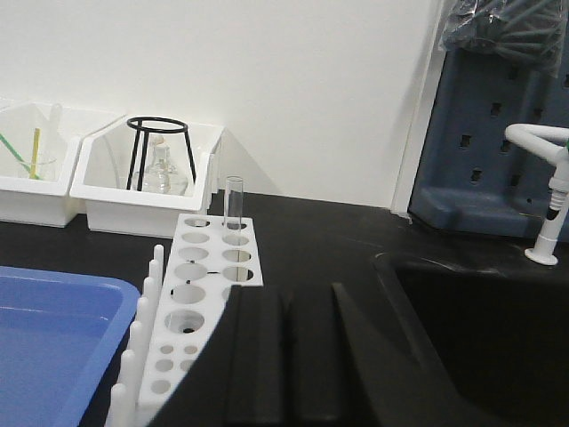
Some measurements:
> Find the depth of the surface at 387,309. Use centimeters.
The depth is 48.9 cm.
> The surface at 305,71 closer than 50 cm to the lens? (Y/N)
N
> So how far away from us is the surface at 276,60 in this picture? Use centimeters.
I'd estimate 70.7 cm.
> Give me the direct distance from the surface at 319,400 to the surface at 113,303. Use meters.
It comes to 0.366 m.
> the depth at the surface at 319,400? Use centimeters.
7.5 cm from the camera.
